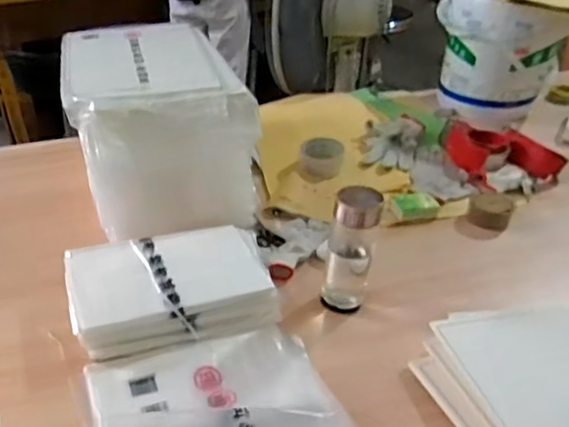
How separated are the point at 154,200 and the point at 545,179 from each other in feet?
2.478

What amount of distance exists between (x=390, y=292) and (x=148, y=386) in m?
0.514

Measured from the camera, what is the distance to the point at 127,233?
98.3 cm

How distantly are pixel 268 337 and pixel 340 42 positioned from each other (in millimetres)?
981

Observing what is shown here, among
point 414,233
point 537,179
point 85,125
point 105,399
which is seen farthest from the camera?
point 537,179

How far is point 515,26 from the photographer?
1323mm

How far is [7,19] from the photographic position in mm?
2470

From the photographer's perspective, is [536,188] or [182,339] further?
[536,188]

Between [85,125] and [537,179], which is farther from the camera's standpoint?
[537,179]

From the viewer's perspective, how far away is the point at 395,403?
768 millimetres

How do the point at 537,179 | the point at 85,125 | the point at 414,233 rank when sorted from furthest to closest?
the point at 537,179 > the point at 414,233 > the point at 85,125

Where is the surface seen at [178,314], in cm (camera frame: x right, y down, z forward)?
(-14.9, 14.3, 79.2)

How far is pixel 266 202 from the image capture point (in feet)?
3.759

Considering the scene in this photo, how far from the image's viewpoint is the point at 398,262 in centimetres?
110.2

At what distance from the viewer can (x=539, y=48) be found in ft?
4.507

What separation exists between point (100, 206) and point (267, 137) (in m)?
0.432

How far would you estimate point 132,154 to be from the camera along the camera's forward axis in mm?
941

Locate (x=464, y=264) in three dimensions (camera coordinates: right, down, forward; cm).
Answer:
(31.4, 9.8, 111.2)

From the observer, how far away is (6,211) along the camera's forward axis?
3.545 ft

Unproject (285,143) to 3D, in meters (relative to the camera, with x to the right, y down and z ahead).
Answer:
(-0.003, -0.142, 1.245)

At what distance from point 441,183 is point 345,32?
0.524 metres

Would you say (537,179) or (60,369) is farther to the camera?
(537,179)

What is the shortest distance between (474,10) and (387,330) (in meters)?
0.806
